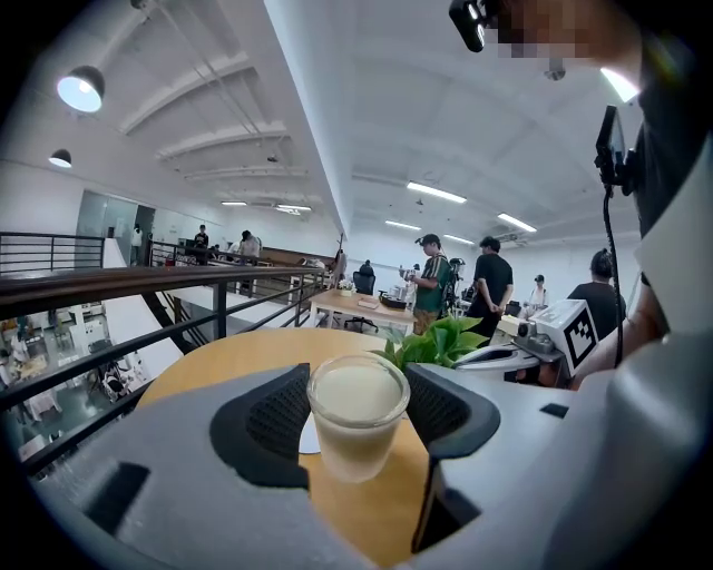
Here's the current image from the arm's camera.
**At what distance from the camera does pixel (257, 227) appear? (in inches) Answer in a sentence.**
Pixel (257, 227) sits 239.5 in from the camera.

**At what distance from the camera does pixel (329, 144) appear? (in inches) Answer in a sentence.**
Along the camera's viewing axis, pixel (329, 144) is 64.4 in out.

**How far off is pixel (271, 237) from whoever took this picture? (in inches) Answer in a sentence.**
Relative to the camera, pixel (271, 237) sits at a depth of 243.0 in.

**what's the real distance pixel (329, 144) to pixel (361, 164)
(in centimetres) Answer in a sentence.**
Measured in 3D, the distance from pixel (329, 144) to pixel (361, 164) is 228.6 cm.

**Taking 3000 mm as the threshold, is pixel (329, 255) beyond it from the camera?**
yes

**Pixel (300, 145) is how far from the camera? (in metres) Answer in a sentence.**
Relative to the camera, pixel (300, 145) sits at a depth of 1.272 m.

